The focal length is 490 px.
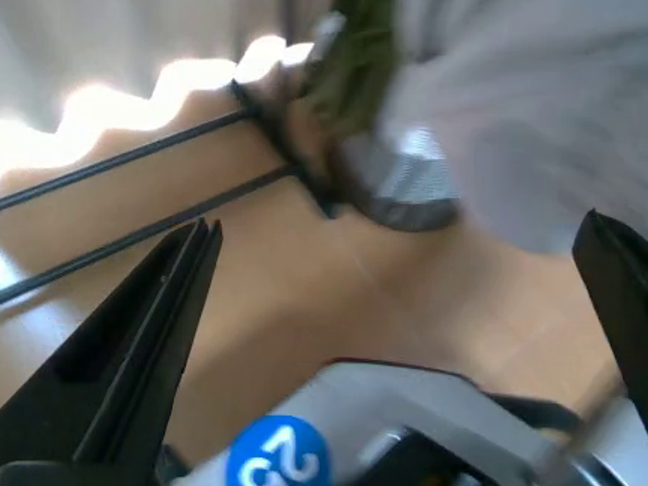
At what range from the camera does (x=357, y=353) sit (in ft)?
2.629

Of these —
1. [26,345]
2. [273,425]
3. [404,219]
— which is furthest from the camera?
[404,219]

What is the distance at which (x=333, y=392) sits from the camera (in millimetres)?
543

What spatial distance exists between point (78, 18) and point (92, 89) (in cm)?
13.9

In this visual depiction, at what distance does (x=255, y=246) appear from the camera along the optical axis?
87.0cm

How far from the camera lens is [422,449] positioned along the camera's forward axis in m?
0.510

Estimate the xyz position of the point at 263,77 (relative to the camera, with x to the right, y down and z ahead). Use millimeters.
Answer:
(-125, -352, 1052)

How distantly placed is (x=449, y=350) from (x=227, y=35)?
72.6 centimetres

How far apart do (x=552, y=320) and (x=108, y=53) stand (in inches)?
35.80

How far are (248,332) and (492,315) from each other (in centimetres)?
43.3

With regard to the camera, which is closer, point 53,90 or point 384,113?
point 384,113

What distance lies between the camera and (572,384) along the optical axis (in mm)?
811

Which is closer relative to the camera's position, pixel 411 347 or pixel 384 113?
pixel 384 113

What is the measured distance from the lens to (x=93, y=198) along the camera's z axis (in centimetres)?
86.9

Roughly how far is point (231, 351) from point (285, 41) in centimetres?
68.4

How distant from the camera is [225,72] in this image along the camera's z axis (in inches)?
40.36

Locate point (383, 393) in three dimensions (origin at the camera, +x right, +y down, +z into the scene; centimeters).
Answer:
(6.8, 16.9, 54.1)

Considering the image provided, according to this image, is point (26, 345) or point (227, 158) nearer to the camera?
point (26, 345)

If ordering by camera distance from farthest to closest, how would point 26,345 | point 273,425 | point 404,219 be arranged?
point 404,219
point 26,345
point 273,425

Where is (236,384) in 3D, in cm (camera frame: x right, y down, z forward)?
(-13.2, 21.6, 75.2)

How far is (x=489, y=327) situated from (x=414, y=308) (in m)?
0.141

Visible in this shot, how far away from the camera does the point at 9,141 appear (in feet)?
2.864

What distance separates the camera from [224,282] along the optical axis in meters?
0.829
